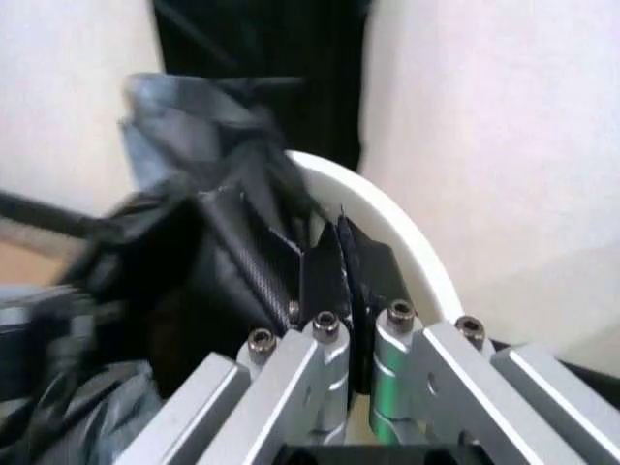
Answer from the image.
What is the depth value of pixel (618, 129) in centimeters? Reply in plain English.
I'd say 33.8 cm.
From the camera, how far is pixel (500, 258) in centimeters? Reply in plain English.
The camera is 44.6 cm from pixel (500, 258).
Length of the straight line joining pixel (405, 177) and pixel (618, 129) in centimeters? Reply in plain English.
About 22.3 cm apart.
